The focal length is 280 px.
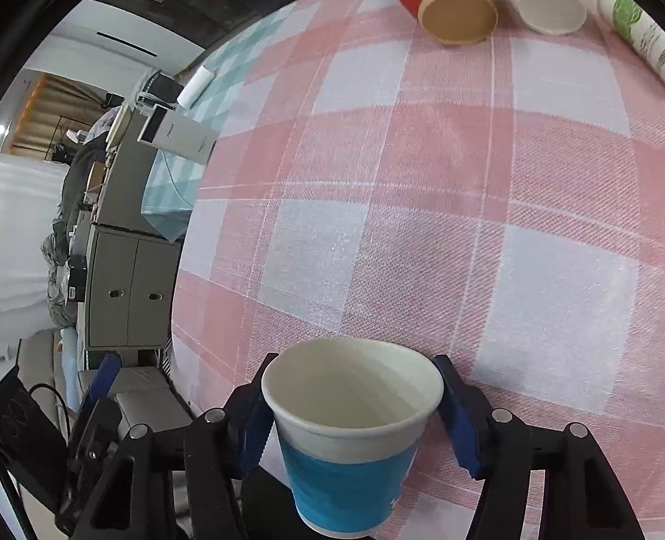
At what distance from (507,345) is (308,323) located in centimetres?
11.4

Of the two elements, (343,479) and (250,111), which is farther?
(250,111)

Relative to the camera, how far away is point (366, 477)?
7.5 cm

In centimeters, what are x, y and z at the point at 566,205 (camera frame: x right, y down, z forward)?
(11.0, -3.4, 9.7)

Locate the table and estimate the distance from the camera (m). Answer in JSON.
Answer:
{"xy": [503, 231], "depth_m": 0.114}

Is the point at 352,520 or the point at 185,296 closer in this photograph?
the point at 352,520

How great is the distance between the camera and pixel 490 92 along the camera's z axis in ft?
0.403

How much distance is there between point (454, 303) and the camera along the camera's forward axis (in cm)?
12.4

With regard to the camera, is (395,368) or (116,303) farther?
(116,303)

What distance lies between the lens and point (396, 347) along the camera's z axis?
0.396 feet

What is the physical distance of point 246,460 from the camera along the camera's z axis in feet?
0.215

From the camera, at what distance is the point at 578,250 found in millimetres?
92

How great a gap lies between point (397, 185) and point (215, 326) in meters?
0.187

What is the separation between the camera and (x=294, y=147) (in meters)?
0.202

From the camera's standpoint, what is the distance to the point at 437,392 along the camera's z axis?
87 mm

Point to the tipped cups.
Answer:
(459, 10)

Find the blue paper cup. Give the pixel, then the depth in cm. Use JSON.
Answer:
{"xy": [351, 451], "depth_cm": 7.0}

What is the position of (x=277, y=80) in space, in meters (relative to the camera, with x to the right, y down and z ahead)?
(-0.061, -0.197, 0.239)

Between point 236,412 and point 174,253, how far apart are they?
1.103 m

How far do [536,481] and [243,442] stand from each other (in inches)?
5.49
